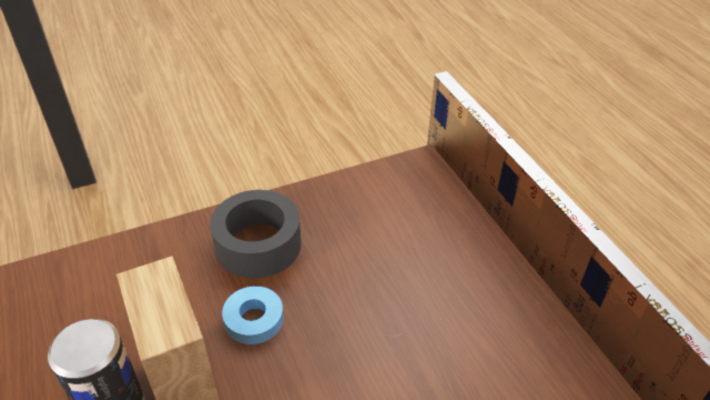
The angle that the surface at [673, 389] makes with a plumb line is 0 degrees.
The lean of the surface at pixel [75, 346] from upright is 90 degrees.
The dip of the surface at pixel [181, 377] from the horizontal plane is 90 degrees.
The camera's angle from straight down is 46 degrees.
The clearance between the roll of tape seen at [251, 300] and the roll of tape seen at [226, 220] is 2.8 cm.
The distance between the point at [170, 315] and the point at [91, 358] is 8.2 cm.
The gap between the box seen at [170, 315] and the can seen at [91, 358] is 1.4 cm.
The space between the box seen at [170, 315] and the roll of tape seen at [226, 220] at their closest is 10.3 cm.
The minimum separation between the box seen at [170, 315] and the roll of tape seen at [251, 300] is 3.6 cm.
